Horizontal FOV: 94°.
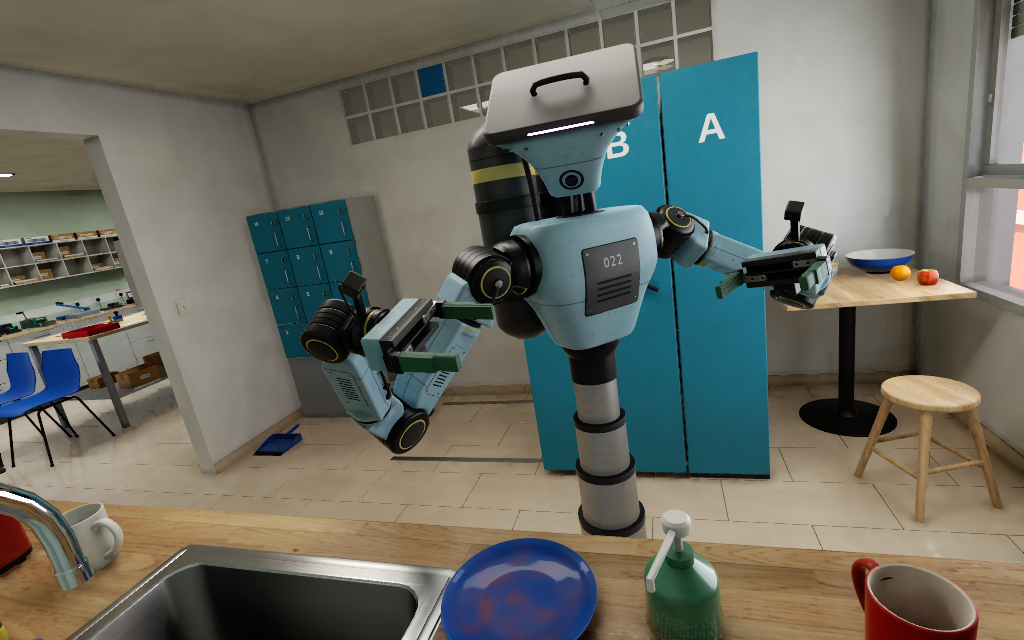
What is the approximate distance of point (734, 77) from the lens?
1783mm

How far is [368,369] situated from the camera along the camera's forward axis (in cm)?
72.8

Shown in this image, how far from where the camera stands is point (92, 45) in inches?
86.17

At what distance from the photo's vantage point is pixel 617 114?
2.587ft

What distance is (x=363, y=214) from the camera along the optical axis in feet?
10.911

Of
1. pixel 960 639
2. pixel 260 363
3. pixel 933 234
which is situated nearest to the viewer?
pixel 960 639

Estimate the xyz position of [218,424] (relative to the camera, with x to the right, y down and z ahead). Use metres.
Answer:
(-1.916, 0.682, 3.139)

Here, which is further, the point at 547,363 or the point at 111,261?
the point at 111,261

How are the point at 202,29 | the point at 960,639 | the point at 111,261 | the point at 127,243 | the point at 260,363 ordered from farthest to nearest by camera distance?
the point at 111,261
the point at 260,363
the point at 127,243
the point at 202,29
the point at 960,639

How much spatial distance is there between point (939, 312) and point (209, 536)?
3.236m

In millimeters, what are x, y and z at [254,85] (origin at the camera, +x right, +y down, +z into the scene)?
(-1679, -1529, 3135)

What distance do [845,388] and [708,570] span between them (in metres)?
2.508

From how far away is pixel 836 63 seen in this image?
2.516 metres

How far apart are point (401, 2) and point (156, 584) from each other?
7.991 feet

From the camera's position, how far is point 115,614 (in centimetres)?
71.3

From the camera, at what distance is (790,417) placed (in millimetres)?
2669

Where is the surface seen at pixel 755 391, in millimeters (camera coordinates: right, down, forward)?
(1054, 310, 2082)

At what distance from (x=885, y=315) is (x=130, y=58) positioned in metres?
4.273

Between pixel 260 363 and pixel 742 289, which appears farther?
pixel 260 363

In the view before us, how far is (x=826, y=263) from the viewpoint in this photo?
27.70 inches

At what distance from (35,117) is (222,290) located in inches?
49.32

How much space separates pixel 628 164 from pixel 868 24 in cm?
165.0

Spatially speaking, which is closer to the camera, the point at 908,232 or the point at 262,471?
the point at 908,232
